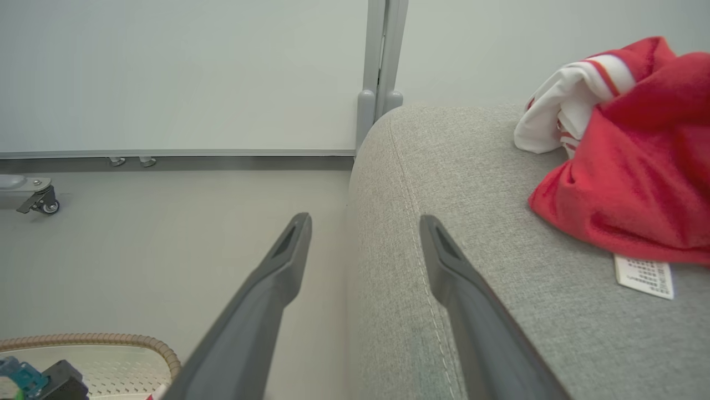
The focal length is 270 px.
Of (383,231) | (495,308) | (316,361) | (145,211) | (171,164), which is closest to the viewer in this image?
(495,308)

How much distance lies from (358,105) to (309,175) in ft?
0.751

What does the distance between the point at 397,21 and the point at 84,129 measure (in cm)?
74.5

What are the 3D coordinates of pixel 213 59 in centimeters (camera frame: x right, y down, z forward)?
(-28.5, -28.5, 54.3)

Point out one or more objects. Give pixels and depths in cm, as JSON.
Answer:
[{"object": "partition wall", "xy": [194, 71], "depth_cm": 55.5}, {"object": "seat", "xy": [471, 234], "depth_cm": 17.4}]

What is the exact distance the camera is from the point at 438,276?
0.085 m

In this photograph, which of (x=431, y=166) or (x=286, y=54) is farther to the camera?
(x=286, y=54)

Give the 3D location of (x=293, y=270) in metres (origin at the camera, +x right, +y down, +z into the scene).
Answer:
(-0.019, 0.022, 0.085)

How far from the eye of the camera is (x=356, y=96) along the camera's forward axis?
625mm

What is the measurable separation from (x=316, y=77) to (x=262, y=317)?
59.8 cm

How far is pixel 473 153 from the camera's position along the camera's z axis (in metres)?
0.231

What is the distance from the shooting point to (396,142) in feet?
0.927

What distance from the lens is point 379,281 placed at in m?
0.200

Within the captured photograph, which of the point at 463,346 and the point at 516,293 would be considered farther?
the point at 516,293

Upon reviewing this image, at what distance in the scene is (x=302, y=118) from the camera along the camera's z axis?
2.116 feet

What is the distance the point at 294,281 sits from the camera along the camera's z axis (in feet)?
0.283

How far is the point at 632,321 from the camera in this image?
121mm

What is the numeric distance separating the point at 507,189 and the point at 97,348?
1.458 ft
